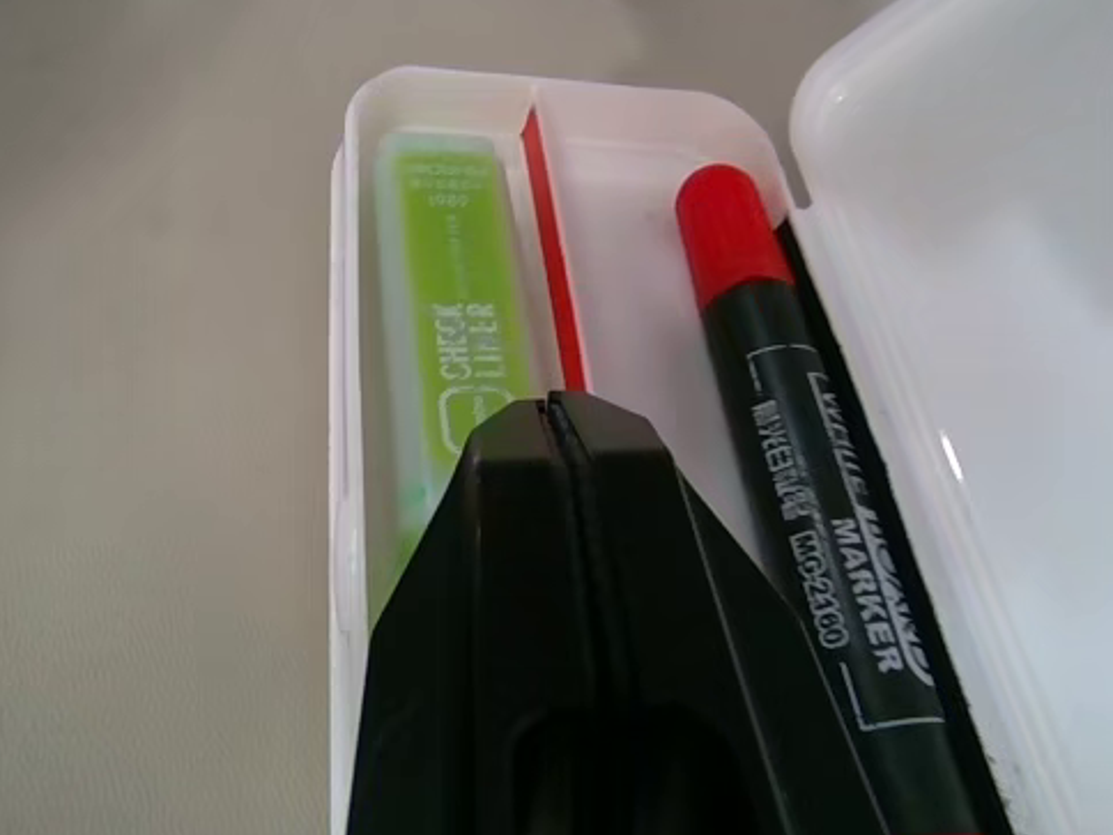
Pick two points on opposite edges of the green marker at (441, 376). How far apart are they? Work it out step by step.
Physical span ≈ 2.3 cm
Opposite edges: (390, 375), (537, 378)
Span in pixels = √((537 − 390)² + (378 − 375)²) = 147 px
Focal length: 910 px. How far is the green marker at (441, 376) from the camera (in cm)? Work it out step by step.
Depth = focal length × physical span / span in pixels = 910 × 2.3 / 147 = 14.2 cm
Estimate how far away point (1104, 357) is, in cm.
13.3
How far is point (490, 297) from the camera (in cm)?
14.9
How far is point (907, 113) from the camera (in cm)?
16.5
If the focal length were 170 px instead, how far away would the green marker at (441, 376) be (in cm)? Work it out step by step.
Depth = focal length × physical span / span in pixels = 170 × 2.3 / 147 = 2.7 cm
